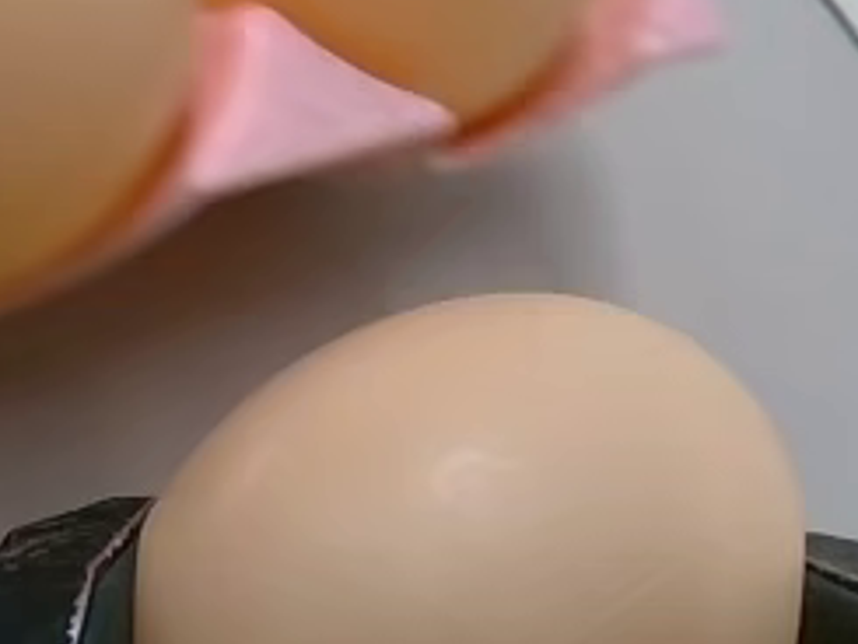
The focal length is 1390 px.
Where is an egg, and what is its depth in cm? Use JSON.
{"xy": [471, 603], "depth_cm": 7.6}
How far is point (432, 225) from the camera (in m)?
0.130
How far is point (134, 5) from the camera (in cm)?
7.9
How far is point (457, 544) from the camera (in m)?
0.077
